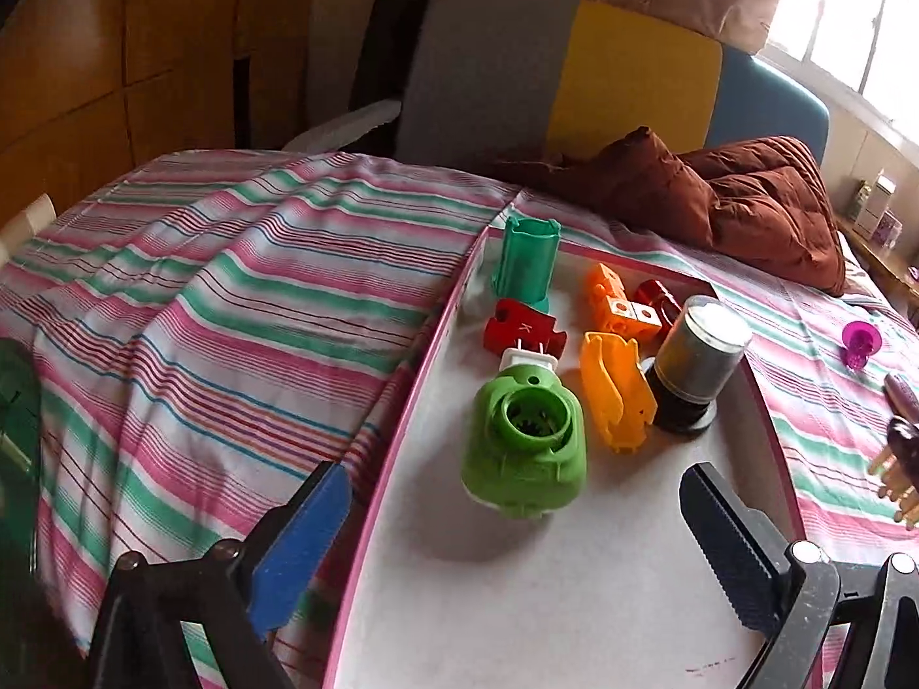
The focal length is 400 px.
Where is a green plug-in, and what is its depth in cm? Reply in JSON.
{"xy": [526, 449], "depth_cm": 14.7}
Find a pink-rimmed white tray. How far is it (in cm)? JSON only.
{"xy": [588, 620], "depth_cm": 13.2}
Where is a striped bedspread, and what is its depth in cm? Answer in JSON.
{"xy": [229, 319], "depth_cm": 22.4}
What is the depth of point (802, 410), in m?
0.258
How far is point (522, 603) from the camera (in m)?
0.135
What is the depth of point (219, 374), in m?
0.190
